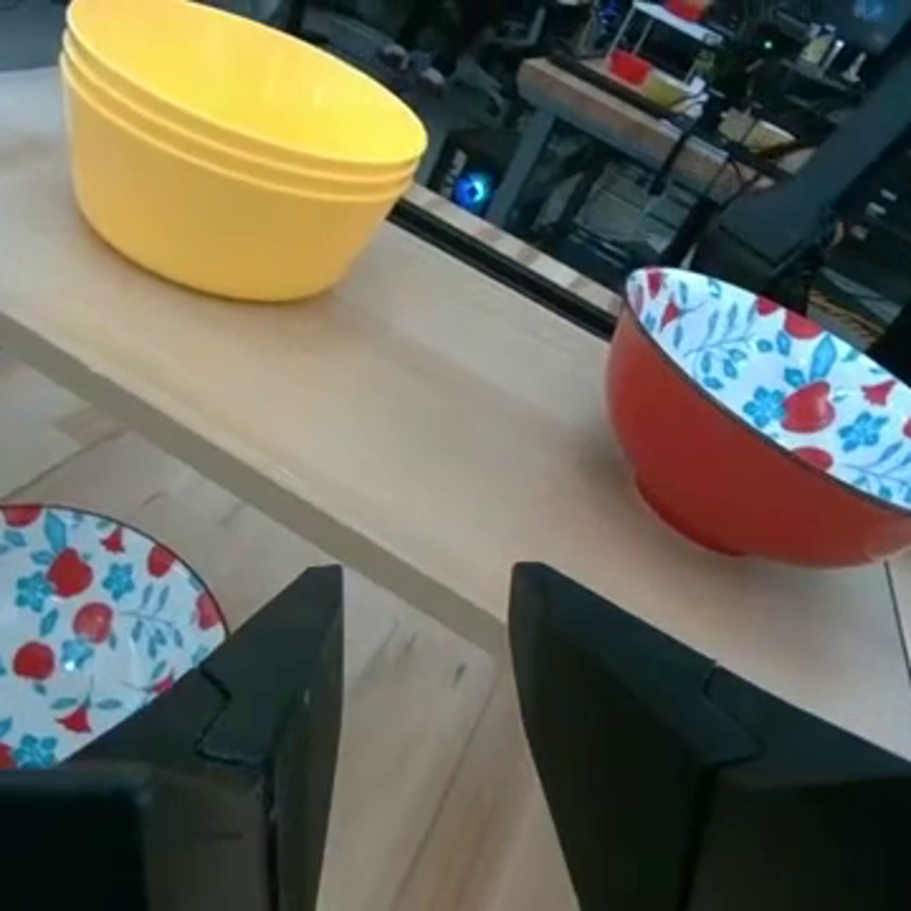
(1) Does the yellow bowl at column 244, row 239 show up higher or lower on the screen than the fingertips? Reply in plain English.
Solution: The yellow bowl at column 244, row 239 is higher in the picture.
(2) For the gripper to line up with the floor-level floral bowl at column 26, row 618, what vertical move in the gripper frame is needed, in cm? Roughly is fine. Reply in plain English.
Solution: Go 10 centimetres down.
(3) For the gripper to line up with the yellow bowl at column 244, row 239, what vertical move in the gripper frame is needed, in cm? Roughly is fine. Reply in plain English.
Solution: Go 3 centimetres up.
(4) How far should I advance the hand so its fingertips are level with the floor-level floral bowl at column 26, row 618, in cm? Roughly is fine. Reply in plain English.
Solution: 17 centimetres ahead.
